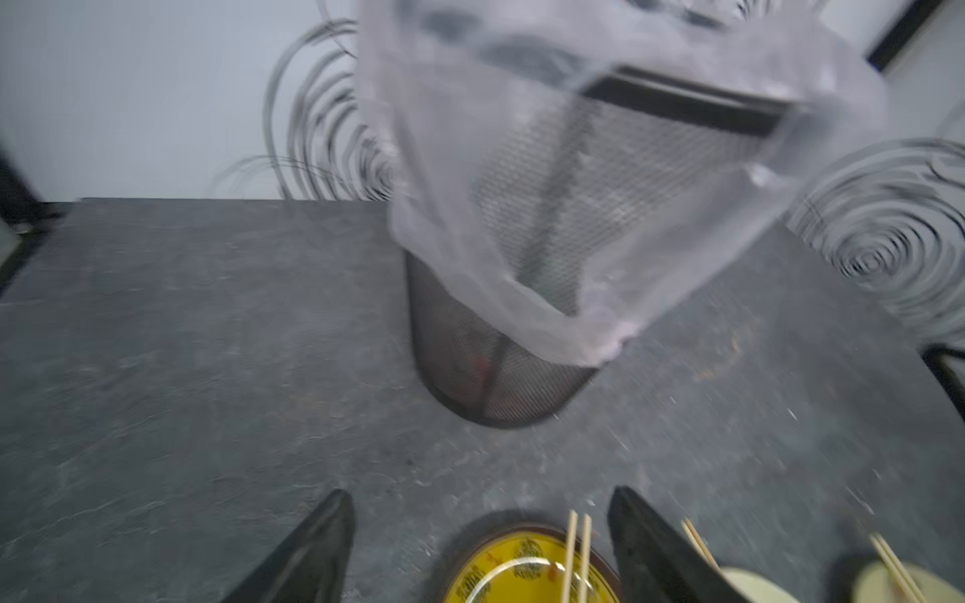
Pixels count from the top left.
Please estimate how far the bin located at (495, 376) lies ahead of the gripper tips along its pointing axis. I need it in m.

0.130 meters.

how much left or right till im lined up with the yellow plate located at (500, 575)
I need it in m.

Right by 0.015 meters.

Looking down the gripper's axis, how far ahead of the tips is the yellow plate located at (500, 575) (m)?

0.067 meters.

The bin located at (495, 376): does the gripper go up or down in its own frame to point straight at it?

Down.

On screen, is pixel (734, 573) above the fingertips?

No.

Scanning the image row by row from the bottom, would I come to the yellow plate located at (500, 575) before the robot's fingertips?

Yes.

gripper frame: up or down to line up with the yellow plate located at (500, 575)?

Down.

